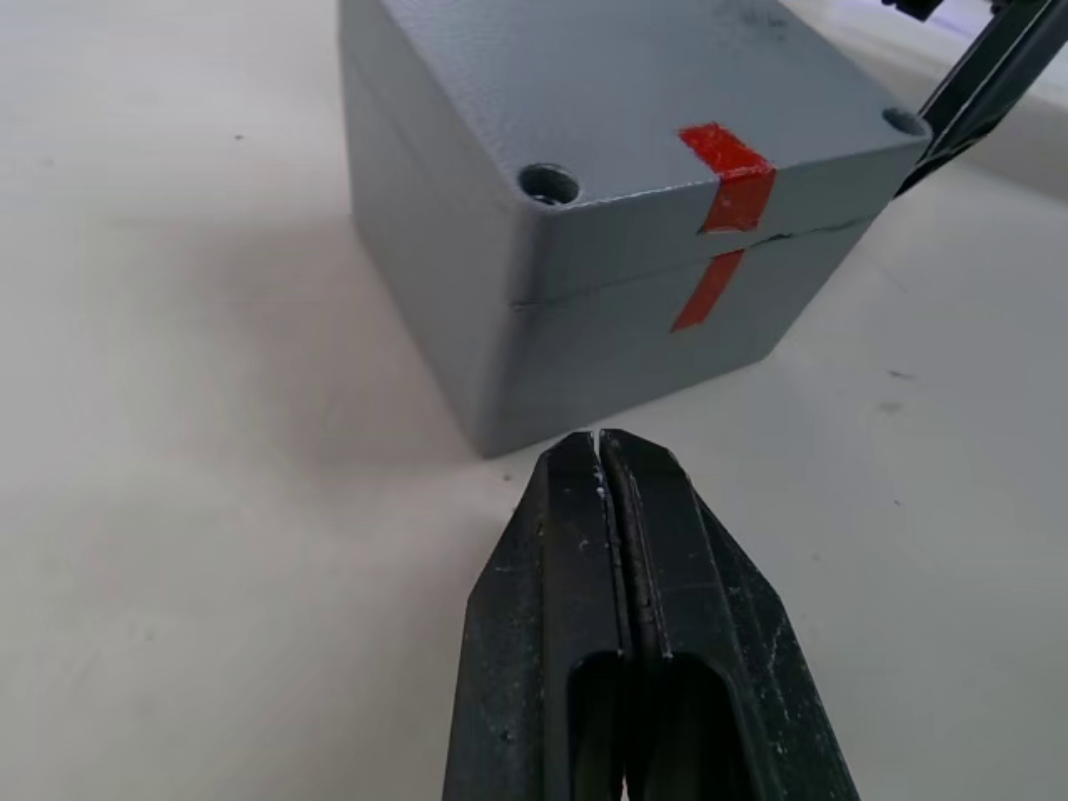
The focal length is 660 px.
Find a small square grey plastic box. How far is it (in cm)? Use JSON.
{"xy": [609, 192], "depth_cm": 7.9}
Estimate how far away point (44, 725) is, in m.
0.083
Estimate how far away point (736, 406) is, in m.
0.135
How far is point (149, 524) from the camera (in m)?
0.099
